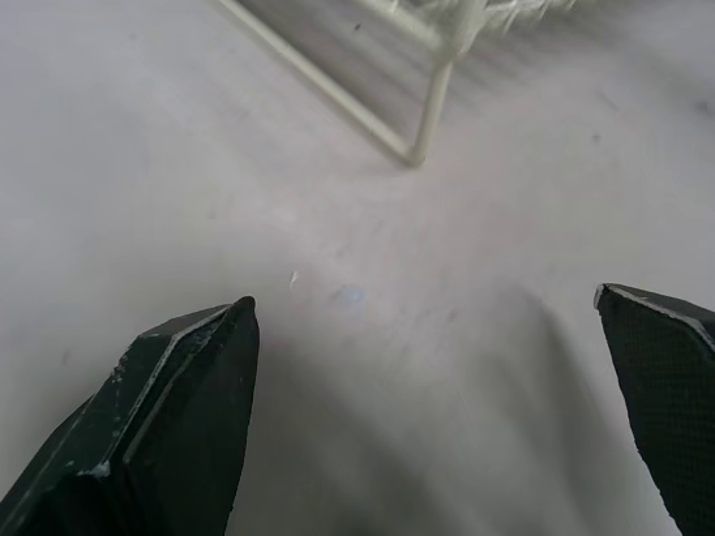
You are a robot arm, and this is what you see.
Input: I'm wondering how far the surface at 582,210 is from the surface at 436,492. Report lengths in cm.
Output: about 9.0 centimetres
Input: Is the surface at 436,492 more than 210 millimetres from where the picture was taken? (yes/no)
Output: no
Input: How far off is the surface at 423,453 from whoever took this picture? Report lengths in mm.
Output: about 99 millimetres
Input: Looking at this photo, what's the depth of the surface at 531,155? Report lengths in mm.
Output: about 155 millimetres
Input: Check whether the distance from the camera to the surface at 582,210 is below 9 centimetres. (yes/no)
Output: no
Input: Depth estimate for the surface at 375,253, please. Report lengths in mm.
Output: about 126 millimetres
